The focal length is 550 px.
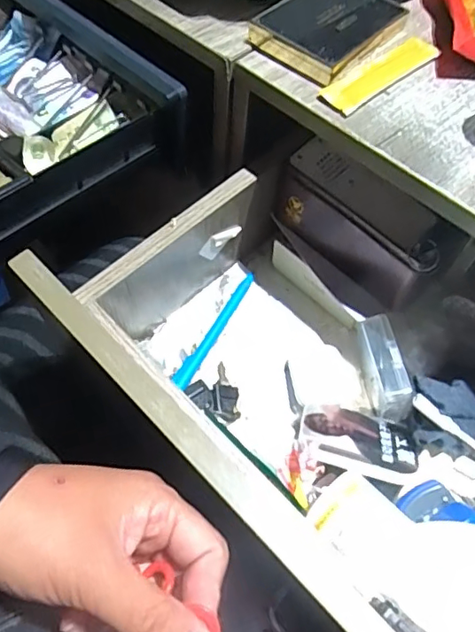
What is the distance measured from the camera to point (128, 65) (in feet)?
1.49

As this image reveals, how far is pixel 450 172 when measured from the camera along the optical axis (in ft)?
1.09

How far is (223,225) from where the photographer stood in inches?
17.23

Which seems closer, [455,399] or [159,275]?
[455,399]

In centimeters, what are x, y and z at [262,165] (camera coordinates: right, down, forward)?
(2.0, -12.0, 43.0)

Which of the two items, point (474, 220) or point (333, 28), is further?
point (333, 28)

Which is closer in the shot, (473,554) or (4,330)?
(473,554)

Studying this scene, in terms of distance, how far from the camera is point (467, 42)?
1.171ft

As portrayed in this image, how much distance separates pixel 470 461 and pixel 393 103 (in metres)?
0.25

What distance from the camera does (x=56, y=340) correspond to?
46.6 cm

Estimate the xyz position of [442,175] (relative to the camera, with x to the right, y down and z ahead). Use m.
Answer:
(0.124, -0.085, 0.330)

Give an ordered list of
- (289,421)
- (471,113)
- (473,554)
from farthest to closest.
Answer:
(289,421) > (471,113) > (473,554)

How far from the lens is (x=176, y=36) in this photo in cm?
40.6

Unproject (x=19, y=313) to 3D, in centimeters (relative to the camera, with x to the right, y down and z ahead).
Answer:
(-19.2, -0.2, 47.8)

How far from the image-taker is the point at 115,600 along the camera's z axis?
0.710ft

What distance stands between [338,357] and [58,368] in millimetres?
233

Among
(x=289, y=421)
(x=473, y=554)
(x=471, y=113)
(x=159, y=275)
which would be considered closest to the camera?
(x=473, y=554)

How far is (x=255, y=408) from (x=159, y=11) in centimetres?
31.6

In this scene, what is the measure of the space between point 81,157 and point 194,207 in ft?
0.31

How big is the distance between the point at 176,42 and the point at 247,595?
0.39m

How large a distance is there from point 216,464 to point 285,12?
30.9 centimetres

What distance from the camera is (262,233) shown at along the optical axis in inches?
19.93

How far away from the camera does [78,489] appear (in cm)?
23.6
